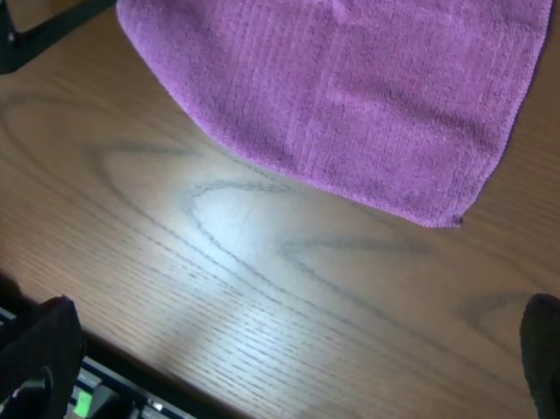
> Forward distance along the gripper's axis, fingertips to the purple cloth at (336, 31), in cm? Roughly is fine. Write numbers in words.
twenty-seven centimetres
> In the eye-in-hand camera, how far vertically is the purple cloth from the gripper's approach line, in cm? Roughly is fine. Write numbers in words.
two centimetres up
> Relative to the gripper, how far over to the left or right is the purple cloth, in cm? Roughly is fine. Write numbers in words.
three centimetres right
